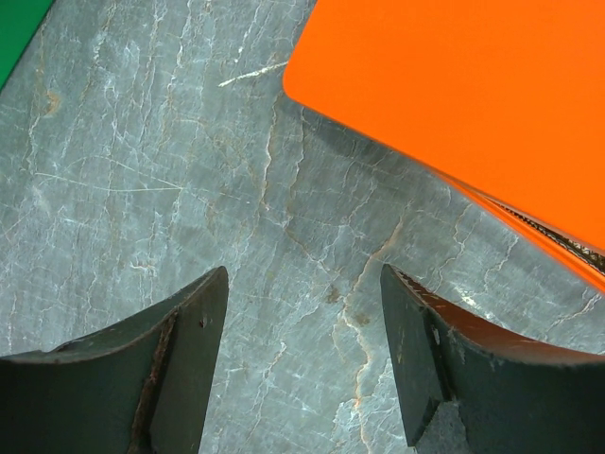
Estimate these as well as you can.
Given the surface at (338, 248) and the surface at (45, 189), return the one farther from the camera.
The surface at (45, 189) lies farther out.
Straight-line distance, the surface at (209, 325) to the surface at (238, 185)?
About 5.9 in.
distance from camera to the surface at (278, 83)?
Somewhere near 9.3 in.
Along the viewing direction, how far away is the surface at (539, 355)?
Depth: 2.4 in.
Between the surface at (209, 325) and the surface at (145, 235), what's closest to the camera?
That's the surface at (209, 325).
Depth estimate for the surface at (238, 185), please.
Approximately 10.1 in.
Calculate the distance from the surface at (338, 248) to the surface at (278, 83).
That's roughly 4.5 in.
